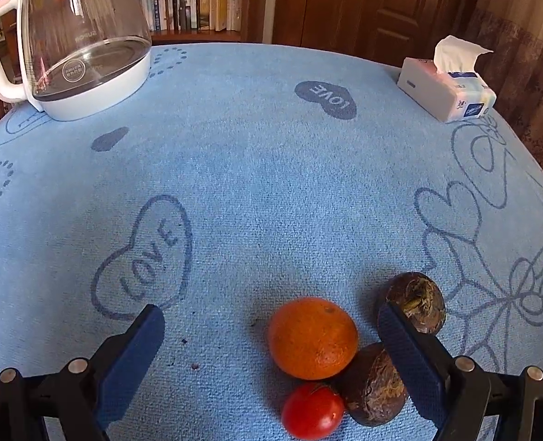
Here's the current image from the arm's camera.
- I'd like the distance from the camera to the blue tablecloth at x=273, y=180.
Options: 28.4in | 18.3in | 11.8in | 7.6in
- 7.6in
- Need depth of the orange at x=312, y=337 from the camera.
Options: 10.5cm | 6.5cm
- 10.5cm
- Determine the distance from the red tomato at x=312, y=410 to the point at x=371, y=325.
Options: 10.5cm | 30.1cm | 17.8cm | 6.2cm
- 6.2cm
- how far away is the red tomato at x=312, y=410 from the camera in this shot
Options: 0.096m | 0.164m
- 0.096m
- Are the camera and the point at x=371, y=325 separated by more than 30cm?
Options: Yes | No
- No
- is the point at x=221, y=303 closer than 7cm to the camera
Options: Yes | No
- No
